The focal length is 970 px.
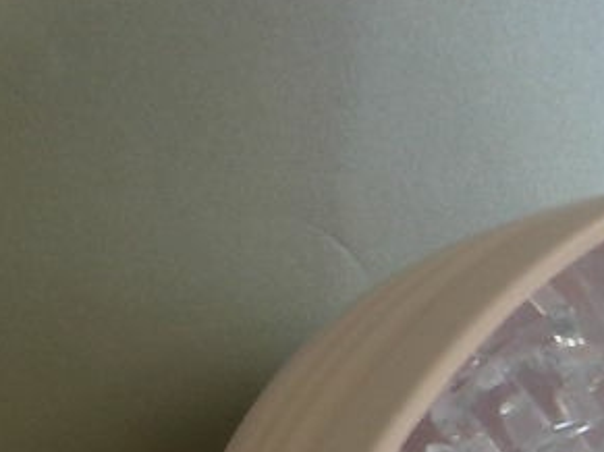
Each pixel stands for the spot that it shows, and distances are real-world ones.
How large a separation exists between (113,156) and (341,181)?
6.5 cm

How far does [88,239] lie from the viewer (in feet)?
0.709

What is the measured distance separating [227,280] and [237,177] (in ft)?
0.084

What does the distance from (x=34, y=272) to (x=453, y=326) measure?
0.334 feet

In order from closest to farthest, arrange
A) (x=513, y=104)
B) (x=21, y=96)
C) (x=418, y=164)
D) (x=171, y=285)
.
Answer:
(x=21, y=96), (x=171, y=285), (x=418, y=164), (x=513, y=104)

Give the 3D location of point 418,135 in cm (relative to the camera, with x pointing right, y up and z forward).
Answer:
(3.1, 2.4, 27.2)

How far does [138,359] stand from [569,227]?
103 mm

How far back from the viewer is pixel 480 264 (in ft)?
0.555

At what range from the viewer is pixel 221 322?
23.7 cm

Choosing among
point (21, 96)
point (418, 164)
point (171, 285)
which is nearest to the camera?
point (21, 96)

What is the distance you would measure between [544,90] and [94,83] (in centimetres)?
14.3

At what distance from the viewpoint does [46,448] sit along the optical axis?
0.210m

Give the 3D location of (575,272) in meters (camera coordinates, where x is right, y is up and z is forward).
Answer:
(0.055, -0.010, 0.208)

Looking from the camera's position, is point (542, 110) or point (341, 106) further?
point (542, 110)

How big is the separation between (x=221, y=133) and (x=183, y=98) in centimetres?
1.3

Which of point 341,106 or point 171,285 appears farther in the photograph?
point 341,106

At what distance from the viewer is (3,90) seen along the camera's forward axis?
0.670ft

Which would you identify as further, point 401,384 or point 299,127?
point 299,127

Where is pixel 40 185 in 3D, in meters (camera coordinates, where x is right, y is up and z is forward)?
(-0.057, 0.009, 0.209)

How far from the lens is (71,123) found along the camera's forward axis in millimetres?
214

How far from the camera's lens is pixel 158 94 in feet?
0.743

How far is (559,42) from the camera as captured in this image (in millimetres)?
303

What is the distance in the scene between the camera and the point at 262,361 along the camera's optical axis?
24.4 centimetres
